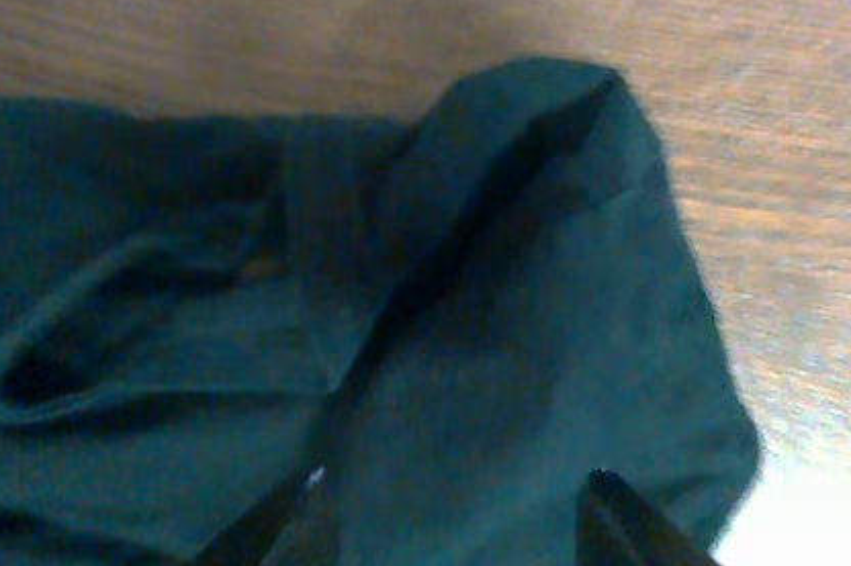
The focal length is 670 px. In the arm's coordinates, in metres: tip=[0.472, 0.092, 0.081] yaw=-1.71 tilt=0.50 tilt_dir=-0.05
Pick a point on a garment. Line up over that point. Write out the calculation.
Garment: at (142, 305)
Going straight down, the gripper lands at: (465, 432)
Offset right in the image ≈ -0.084 m
Offset up in the image ≈ 0.029 m
Image right, in the arm's axes = (cos(yaw), sin(yaw)) = (cos(-1.71), sin(-1.71)) = (-0.139, -0.990)
Image up, in the arm's axes = (-sin(yaw), cos(yaw)) = (0.990, -0.139)
Move = offset right · image right + offset up · image up = -0.084 · (-0.139, -0.990) + 0.029 · (0.990, -0.139) = (0.040, 0.079) m
Goal = tip + move = (0.472, 0.092) + (0.040, 0.079) = (0.512, 0.171) m
Length of the move = √(0.040² + 0.079²) = 0.089 m
Already lined up (within 0.02 m)? 0.089 ≥ 0.02, so no
